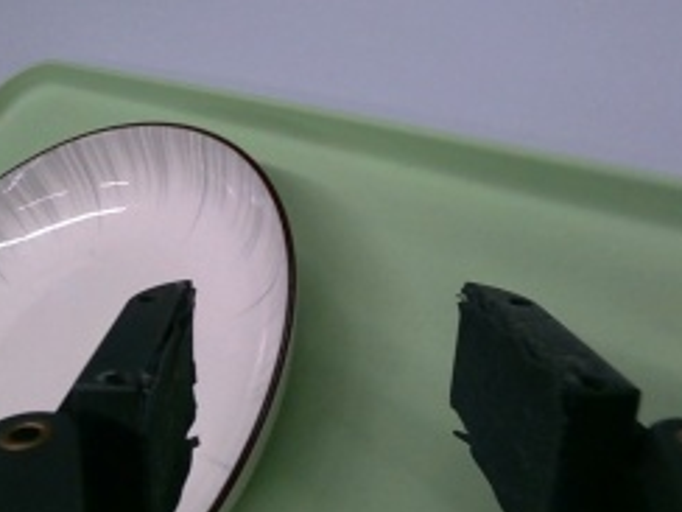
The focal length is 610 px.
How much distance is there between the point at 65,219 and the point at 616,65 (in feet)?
0.651

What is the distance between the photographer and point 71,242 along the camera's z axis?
22.8 cm

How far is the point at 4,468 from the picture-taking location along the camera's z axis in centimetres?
5.6

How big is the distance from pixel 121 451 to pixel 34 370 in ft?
0.545

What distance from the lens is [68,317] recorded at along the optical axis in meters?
0.215

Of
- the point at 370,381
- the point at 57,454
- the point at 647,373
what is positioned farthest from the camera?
the point at 370,381

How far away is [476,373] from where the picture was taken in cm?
9.7

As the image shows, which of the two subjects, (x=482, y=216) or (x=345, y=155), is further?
(x=345, y=155)

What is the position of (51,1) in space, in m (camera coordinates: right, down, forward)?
(-0.197, -0.174, 0.399)

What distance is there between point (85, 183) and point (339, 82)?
0.106 m

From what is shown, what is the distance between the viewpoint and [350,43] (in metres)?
0.253

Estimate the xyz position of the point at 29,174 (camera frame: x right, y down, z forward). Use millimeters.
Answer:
(-121, -32, 225)

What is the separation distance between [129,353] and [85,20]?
1.152 feet

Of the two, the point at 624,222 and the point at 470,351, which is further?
the point at 624,222

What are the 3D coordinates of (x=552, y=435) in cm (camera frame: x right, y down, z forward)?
(2.5, 2.1, 7.5)

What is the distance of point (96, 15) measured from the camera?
36.0 centimetres

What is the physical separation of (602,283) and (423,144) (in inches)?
2.68

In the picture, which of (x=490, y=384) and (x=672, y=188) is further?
(x=672, y=188)

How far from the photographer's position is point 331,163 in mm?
212

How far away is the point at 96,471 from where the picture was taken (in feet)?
0.219

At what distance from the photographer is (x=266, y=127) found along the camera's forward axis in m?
0.233

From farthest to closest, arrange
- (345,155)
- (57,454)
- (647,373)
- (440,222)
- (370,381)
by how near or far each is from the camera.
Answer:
(345,155) → (440,222) → (370,381) → (647,373) → (57,454)

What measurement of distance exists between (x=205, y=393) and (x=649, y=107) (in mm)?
153
